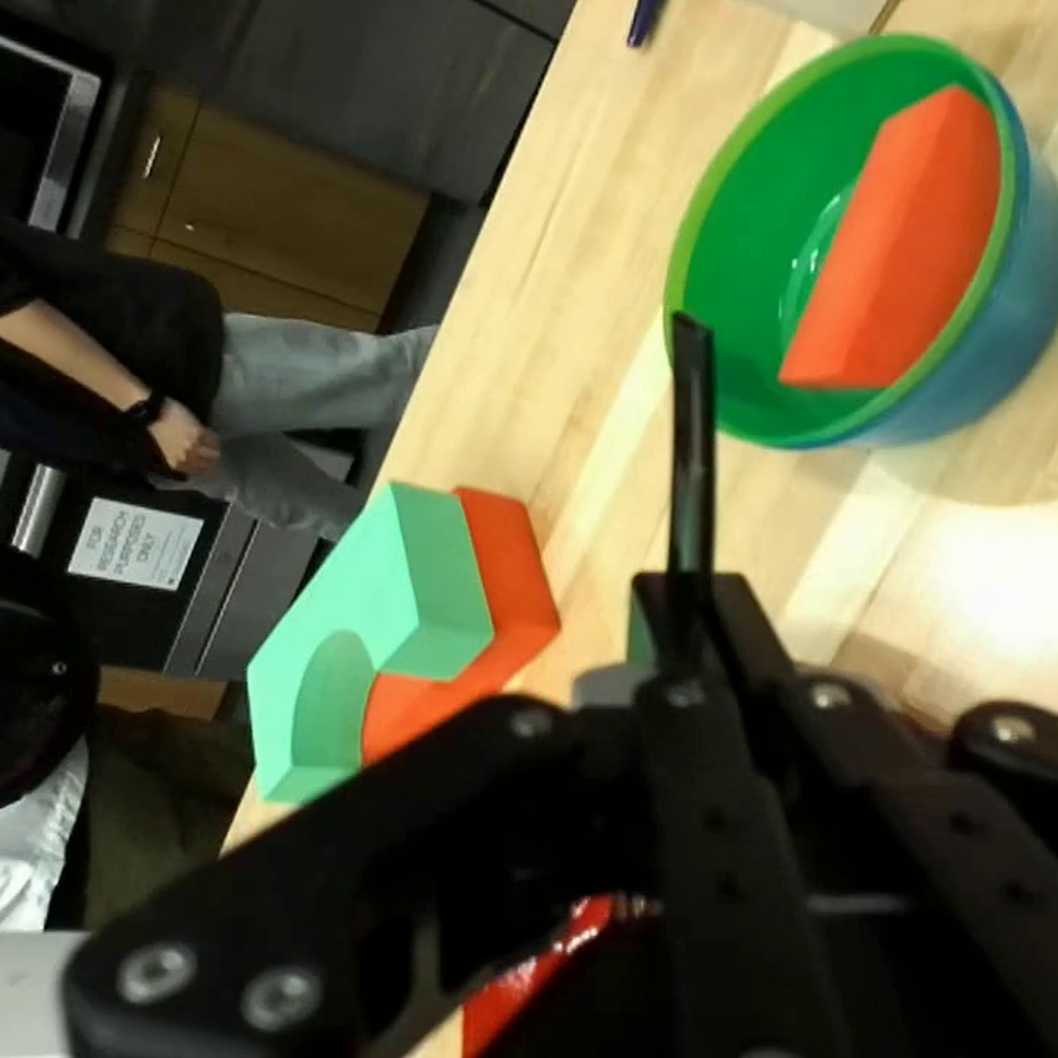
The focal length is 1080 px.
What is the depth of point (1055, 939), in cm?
8.1
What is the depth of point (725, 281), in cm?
36.3
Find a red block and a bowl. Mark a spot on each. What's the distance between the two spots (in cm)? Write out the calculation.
Red block: at (513, 582), depth ≈ 45.8 cm
Bowl: at (757, 281), depth ≈ 36.7 cm
Difference in the image plane ≈ 13.5 cm
Depth difference = 45.8 - 36.7 = 9.1 cm
Total distance = √(difference in the image plane² + depth difference²) = √(13.5² + 9.1²) = 16.3 cm
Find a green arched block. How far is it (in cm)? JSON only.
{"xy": [445, 588], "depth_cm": 43.1}
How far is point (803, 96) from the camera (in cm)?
33.4
